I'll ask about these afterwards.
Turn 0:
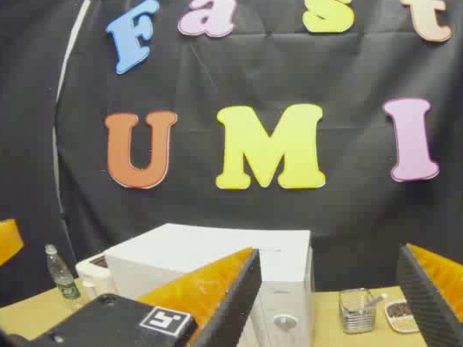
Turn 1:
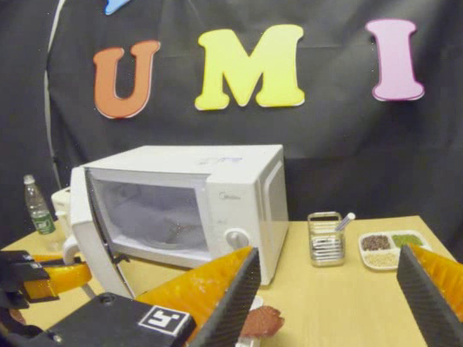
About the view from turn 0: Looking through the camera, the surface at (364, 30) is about 75 cm away.
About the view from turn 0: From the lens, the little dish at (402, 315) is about 49 cm away.
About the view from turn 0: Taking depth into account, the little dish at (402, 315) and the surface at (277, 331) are 32 cm apart.
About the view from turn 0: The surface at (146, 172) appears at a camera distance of 95 cm.
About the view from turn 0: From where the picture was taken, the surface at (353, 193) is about 77 cm away.
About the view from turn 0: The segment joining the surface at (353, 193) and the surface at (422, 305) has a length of 74 cm.
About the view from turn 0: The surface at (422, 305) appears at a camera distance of 8 cm.
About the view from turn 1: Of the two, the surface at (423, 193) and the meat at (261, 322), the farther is the surface at (423, 193).
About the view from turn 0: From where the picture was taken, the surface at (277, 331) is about 41 cm away.
